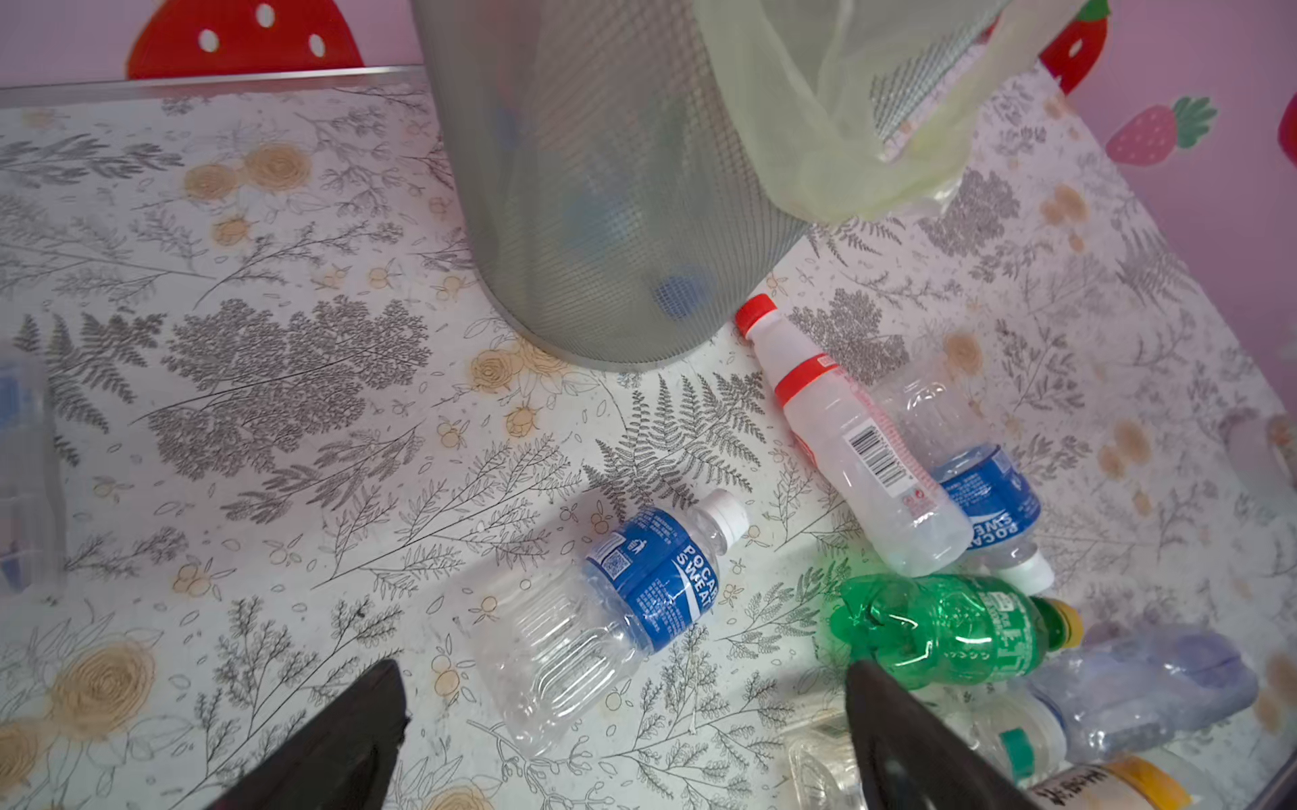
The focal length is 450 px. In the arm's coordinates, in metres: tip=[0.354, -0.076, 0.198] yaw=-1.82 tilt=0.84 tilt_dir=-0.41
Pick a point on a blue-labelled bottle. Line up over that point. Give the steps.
Blue-labelled bottle: pixel (574, 639)
Spot straight below the gripper: (569, 637)
Error right in the picture ≈ 0.003 m
Error up in the picture ≈ 0.000 m
Picture right, in the arm's axes = (cos(yaw), sin(yaw)) = (cos(-1.82), sin(-1.82)) = (-0.247, -0.969)
Picture up, in the arm's axes = (-sin(yaw), cos(yaw)) = (0.969, -0.247)
Move = error right × picture right + error up × picture up = 0.003 × (-0.247, -0.969) + 0.000 × (0.969, -0.247) = (-0.001, -0.003) m
Target = tip + move = (0.354, -0.076) + (-0.001, -0.003) = (0.353, -0.079) m
Length of the move = √((-0.001)² + (-0.003)²) = 0.003 m
Lined up before moving (within 0.02 m)? 0.003 < 0.02, so yes
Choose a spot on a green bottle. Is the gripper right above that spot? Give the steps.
Green bottle: pixel (948, 628)
Spot straight below the gripper: (569, 637)
Error right in the picture ≈ 0.214 m
Error up in the picture ≈ 0.004 m
Picture right, in the arm's axes = (cos(yaw), sin(yaw)) = (cos(-1.82), sin(-1.82)) = (-0.247, -0.969)
Picture up, in the arm's axes = (-sin(yaw), cos(yaw)) = (0.969, -0.247)
Move = error right × picture right + error up × picture up = 0.214 × (-0.247, -0.969) + 0.004 × (0.969, -0.247) = (-0.049, -0.208) m
Target = tip + move = (0.354, -0.076) + (-0.049, -0.208) = (0.305, -0.284) m
Length of the move = √((-0.049)² + (-0.208)²) = 0.214 m
Lined up (within 0.02 m)? 0.214 ≥ 0.02, so no
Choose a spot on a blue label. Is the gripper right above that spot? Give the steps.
Blue label: pixel (993, 493)
Spot straight below the gripper: (569, 637)
Error right in the picture ≈ 0.266 m
Error up in the picture ≈ 0.078 m
Picture right, in the arm's axes = (cos(yaw), sin(yaw)) = (cos(-1.82), sin(-1.82)) = (-0.247, -0.969)
Picture up, in the arm's axes = (-sin(yaw), cos(yaw)) = (0.969, -0.247)
Move = error right × picture right + error up × picture up = 0.266 × (-0.247, -0.969) + 0.078 × (0.969, -0.247) = (0.010, -0.277) m
Target = tip + move = (0.354, -0.076) + (0.010, -0.277) = (0.364, -0.353) m
Length of the move = √(0.010² + (-0.277)²) = 0.277 m
Lined up (within 0.02 m)? 0.277 ≥ 0.02, so no
